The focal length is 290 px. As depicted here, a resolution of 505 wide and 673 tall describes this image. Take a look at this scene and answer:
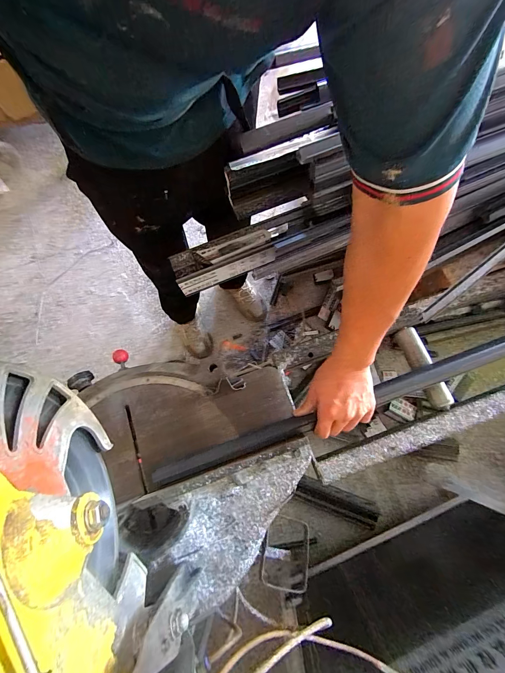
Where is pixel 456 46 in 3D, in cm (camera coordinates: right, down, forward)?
(12.0, -17.1, 17.1)

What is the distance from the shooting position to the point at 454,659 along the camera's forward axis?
0.487 meters

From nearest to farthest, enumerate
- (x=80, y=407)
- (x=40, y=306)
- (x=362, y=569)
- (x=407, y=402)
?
(x=80, y=407) → (x=362, y=569) → (x=407, y=402) → (x=40, y=306)

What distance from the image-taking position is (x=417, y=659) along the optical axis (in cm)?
51.3

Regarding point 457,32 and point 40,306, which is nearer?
point 457,32

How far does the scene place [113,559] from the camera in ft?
1.137

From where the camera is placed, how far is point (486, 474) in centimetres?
113.1

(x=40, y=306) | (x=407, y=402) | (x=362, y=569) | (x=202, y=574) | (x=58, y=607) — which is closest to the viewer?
(x=58, y=607)

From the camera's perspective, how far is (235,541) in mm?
455

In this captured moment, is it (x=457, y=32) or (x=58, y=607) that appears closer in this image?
(x=457, y=32)

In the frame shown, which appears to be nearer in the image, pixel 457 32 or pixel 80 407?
pixel 457 32

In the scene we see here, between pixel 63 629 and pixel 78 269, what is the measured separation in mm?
1437

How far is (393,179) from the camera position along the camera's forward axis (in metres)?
0.225

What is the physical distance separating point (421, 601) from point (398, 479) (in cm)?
43.4

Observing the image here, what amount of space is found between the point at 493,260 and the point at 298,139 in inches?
16.04

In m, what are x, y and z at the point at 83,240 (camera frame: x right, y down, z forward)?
(-0.827, -0.472, 1.427)

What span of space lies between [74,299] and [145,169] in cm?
100.5

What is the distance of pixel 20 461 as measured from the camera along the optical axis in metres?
0.259

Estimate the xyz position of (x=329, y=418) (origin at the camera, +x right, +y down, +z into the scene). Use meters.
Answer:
(0.114, 0.121, 0.426)

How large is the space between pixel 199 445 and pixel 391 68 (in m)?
0.514

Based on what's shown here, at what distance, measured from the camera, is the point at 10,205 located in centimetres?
146.9

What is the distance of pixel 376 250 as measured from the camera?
283 millimetres

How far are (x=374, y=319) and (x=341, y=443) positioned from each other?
0.946 metres
